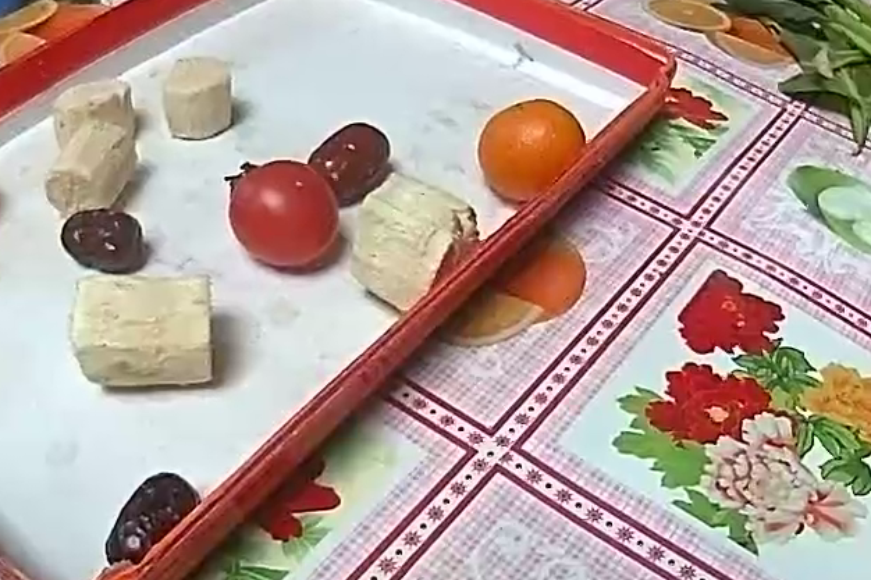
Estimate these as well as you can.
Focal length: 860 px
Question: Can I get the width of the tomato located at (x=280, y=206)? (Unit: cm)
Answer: 3.2 centimeters wide.

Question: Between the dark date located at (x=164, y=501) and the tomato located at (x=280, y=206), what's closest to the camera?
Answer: The dark date is closer.

